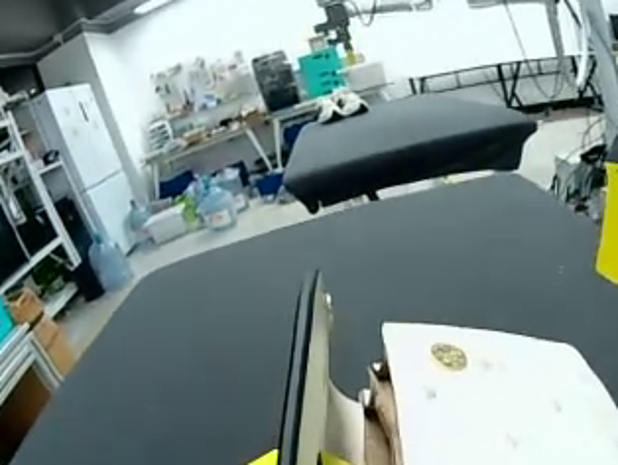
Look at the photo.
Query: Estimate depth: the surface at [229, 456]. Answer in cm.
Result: approx. 27.0 centimeters
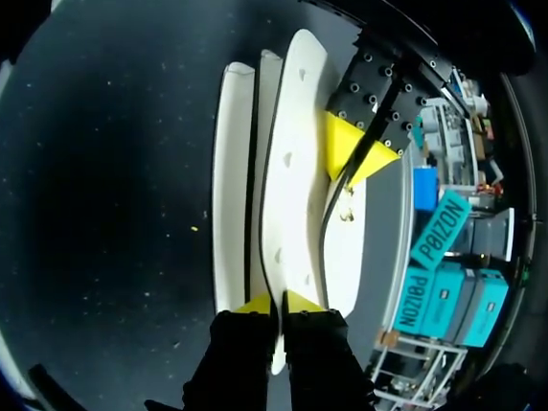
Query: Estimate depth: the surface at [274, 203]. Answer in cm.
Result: approx. 9.6 centimeters
